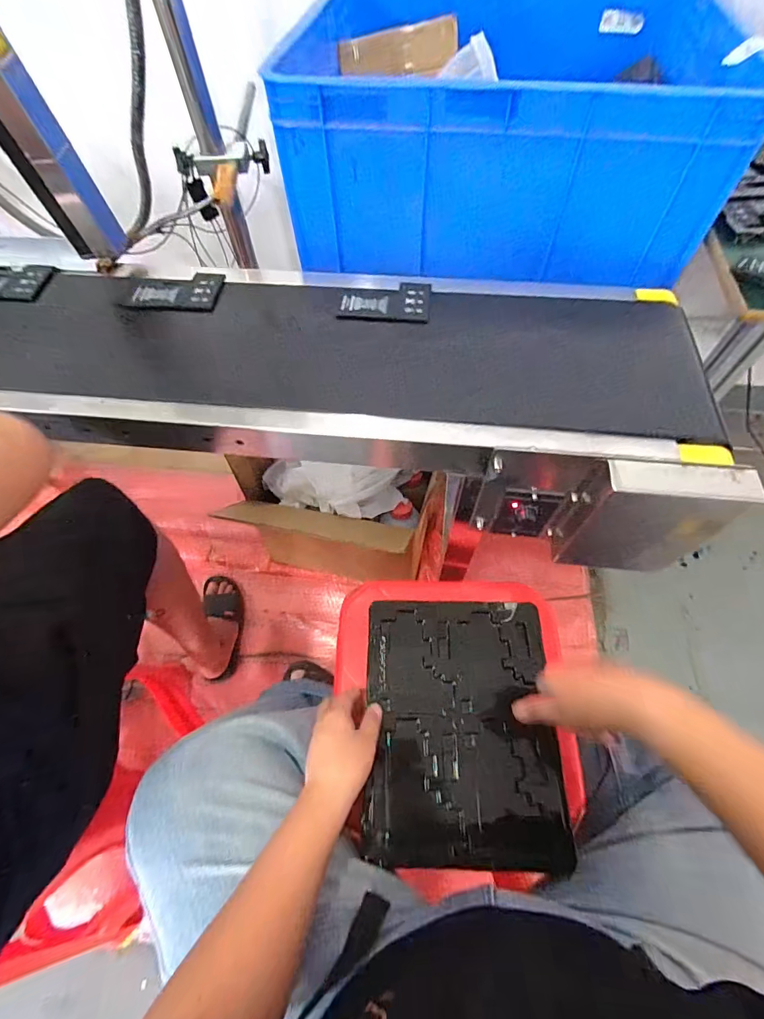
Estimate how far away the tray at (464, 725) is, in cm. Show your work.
Endpoints: (468, 602), (468, 869)
Actual size ~ 31.4 cm
Size in the image = 869 - 602 = 267 px
Focal length ~ 420 px
Distance from the camera = focal length * actual size / size in the image = 420 * 31.4 / 267 = 49.4 cm
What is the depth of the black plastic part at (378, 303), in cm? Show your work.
Endpoints: (340, 300), (429, 304)
Actual size ~ 10.2 cm
Size in the image = sqrt((429 - 340)**2 + (304 - 300)**2) = 89 px
Distance from the camera = focal length * actual size / size in the image = 420 * 10.2 / 89 = 48.1 cm
